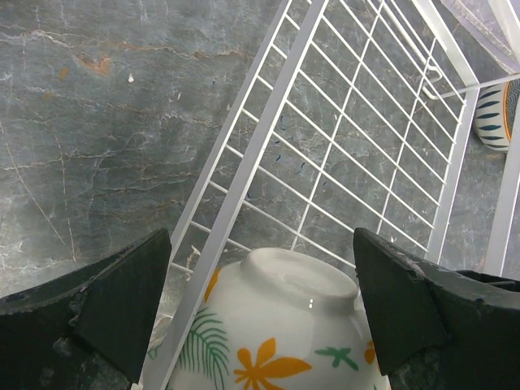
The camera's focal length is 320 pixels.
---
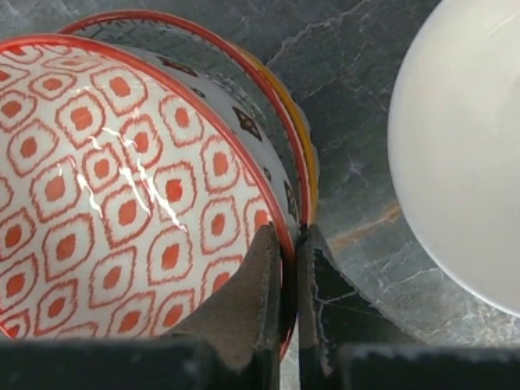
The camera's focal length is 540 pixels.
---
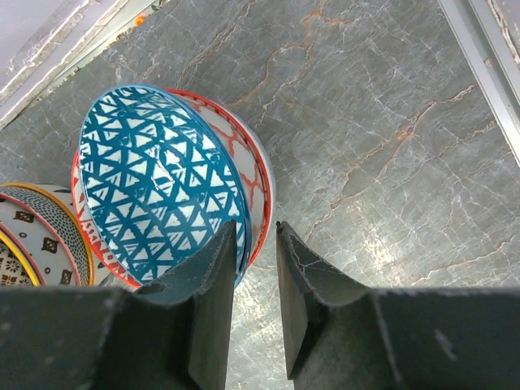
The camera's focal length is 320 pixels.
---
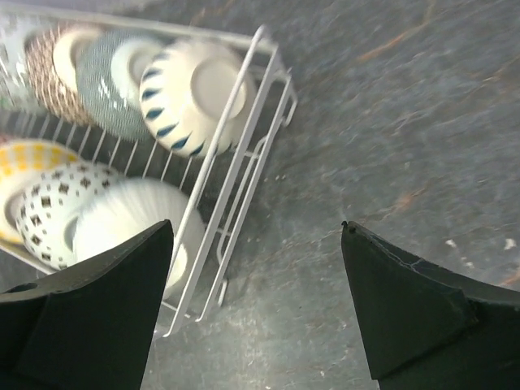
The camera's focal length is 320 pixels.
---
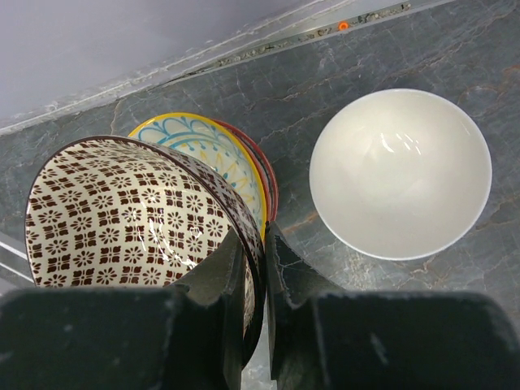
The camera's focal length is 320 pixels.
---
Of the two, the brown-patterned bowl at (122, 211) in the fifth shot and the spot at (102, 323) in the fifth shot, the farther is the brown-patterned bowl at (122, 211) in the fifth shot.
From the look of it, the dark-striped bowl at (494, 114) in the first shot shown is 16.9 inches from the camera.
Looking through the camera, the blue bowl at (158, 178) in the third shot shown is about 7.7 inches away.
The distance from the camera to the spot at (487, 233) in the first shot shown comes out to 20.0 inches.
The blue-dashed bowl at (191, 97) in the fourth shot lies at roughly 10.2 inches from the camera.
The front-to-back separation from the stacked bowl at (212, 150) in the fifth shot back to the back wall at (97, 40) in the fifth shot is 1.8 inches.
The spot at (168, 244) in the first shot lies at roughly 5.8 inches from the camera.
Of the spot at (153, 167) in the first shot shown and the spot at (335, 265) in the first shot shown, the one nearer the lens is the spot at (153, 167) in the first shot shown.
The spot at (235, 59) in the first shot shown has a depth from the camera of 9.9 inches.
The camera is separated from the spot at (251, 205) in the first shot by 10.0 inches.
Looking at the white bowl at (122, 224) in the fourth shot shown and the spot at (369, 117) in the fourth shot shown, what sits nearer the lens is the white bowl at (122, 224) in the fourth shot shown.
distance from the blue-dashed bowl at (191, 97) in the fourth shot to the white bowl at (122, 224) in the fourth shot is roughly 4.5 inches
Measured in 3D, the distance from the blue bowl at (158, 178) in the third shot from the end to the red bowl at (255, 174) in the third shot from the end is 2.8 inches.
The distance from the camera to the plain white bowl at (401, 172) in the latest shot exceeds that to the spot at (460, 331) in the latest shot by 8.4 inches.
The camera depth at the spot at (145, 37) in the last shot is 9.8 inches.
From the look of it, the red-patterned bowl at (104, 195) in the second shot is 6.9 inches from the camera.
